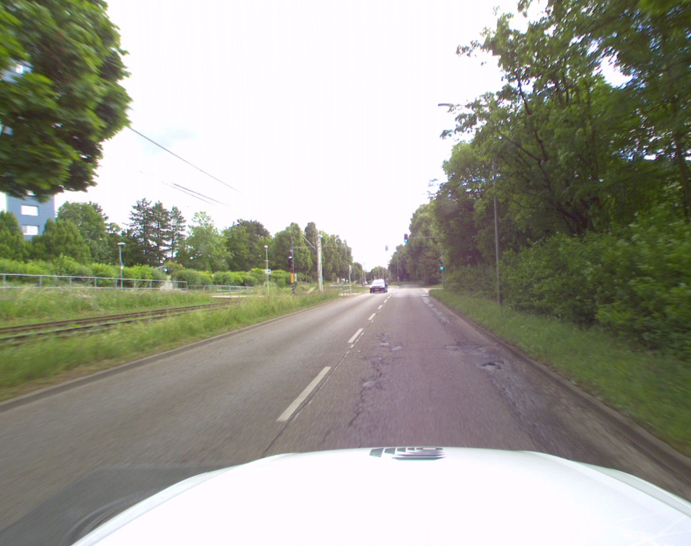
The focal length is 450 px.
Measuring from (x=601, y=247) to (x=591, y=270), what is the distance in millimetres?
803

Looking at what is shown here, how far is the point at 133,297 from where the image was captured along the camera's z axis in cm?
2739

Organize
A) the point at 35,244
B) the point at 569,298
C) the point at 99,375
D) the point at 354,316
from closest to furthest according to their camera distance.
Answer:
1. the point at 99,375
2. the point at 569,298
3. the point at 354,316
4. the point at 35,244

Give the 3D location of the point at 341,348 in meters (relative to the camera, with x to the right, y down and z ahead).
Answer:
(-0.03, 1.65, 10.02)

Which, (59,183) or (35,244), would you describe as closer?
(59,183)

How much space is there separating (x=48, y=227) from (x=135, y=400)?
63.5 meters

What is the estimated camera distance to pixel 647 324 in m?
6.63

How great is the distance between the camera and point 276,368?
8059 millimetres

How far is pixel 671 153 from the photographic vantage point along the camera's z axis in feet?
31.7

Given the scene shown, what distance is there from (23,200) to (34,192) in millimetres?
534

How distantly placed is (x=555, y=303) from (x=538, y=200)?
6.79m

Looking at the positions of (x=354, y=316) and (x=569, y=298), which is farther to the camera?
(x=354, y=316)

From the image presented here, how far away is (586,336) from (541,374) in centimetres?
210

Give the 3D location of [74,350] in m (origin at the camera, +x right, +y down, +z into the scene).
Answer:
(-4.52, 1.30, 8.24)

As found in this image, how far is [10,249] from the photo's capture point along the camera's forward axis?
5589 centimetres

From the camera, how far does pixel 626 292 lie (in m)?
7.26

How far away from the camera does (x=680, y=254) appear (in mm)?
5616

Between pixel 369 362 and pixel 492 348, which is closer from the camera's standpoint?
pixel 369 362

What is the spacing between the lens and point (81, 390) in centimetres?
699

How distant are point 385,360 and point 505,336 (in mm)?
3080

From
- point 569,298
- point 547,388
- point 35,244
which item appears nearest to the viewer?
point 547,388

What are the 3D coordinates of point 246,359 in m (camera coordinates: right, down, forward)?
(-1.87, 1.69, 9.14)

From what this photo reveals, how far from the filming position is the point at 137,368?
853 centimetres
